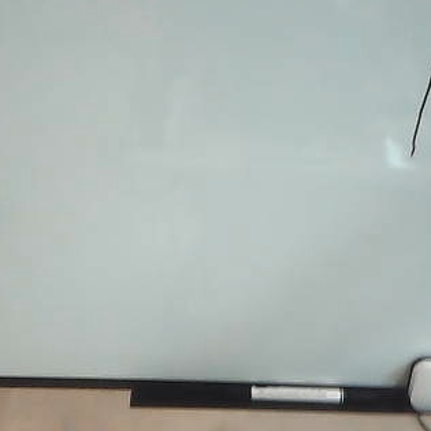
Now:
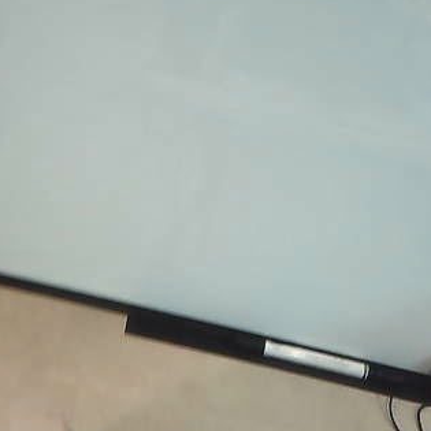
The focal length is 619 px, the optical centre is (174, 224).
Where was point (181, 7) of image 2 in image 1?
[115, 144]
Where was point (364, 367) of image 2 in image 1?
[340, 392]
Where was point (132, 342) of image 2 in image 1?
hidden
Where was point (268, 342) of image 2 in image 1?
[254, 388]
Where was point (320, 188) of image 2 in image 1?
[262, 254]
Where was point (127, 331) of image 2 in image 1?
[132, 404]
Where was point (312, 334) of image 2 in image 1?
[289, 373]
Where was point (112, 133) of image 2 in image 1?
[84, 248]
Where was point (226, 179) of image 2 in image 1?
[184, 264]
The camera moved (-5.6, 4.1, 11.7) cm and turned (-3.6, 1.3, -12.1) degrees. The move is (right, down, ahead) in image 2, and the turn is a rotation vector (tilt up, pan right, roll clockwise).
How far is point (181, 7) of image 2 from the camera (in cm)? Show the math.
Match in image 1: (115, 144)
Lens distortion: small
With the camera's turn undone = (115, 144) rotated by (3.6, -1.3, 12.1) degrees = (123, 92)
Parallax in y = 92 - 7 = 85 px
Pixels from centre = 92 - 224 = -132 px
Depth = (focal length * move down - pixels from centre * move ahead) / parallax = (619 * 4.1 - (-132) * 11.7) / 85 = (2537.9 - (-1544.4)) / 85 = 4082.3 / 85 = 48.0 cm
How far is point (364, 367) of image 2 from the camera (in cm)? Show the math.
Match in image 1: (340, 392)
Lens distortion: small
With the camera's turn undone = (340, 392) rotated by (3.6, -1.3, 12.1) degrees = (289, 379)
Parallax in x = 289 - 364 = -75 px
Pixels from centre = 289 - 174 = 115 px
Depth = (focal length * move right - pixels from centre * move ahead) / parallax = (619 * (-5.6) - 115 * 11.7) / (-75) = (-3466.4 - 1345.5) / (-75) = -4811.9 / (-75) = 64.2 cm
